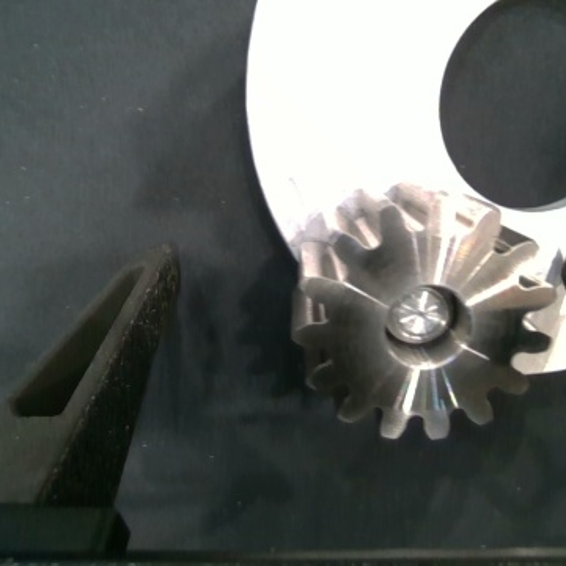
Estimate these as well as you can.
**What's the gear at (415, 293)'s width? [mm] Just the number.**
46

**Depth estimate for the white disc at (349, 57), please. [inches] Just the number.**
4.5

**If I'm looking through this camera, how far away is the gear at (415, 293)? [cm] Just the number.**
9.9

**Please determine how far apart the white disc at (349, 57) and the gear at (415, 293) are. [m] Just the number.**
0.056

